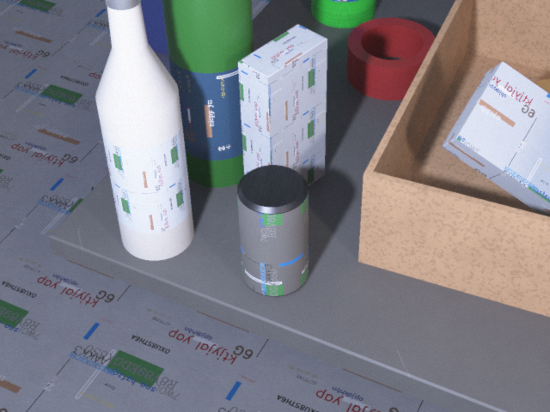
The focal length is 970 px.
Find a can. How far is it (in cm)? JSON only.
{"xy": [273, 229], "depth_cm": 89.0}
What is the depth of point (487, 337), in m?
0.92
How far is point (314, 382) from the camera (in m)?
1.68
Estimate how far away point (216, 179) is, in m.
1.07
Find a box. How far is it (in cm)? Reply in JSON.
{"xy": [285, 103], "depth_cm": 96.1}
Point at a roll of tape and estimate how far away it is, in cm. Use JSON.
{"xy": [386, 44], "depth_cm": 123.5}
